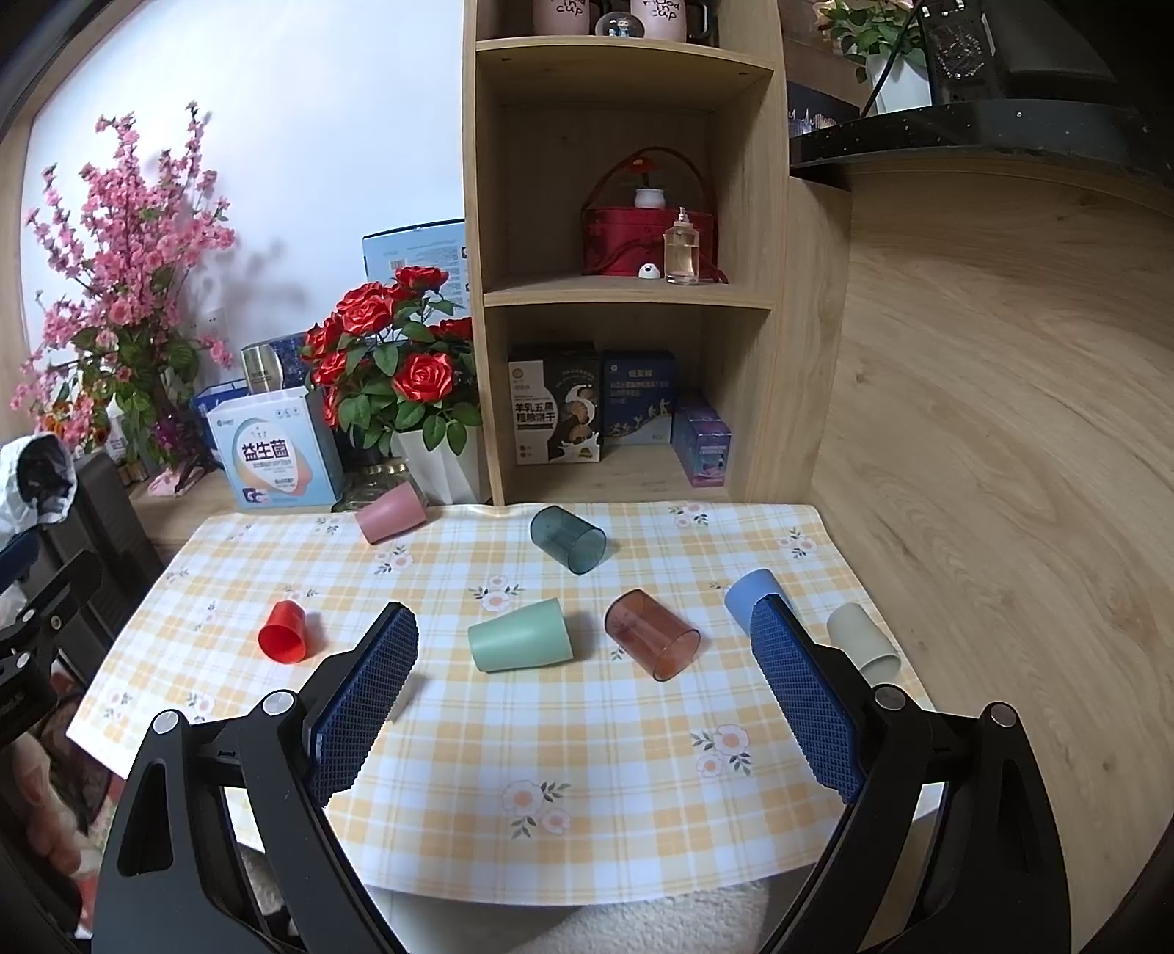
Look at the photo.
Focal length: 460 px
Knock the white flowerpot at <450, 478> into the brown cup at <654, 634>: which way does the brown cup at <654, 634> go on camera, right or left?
right
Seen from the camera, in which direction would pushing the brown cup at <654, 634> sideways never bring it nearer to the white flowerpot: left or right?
right
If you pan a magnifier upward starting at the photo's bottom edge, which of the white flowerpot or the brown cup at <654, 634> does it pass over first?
the brown cup
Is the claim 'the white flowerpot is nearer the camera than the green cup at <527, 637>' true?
no
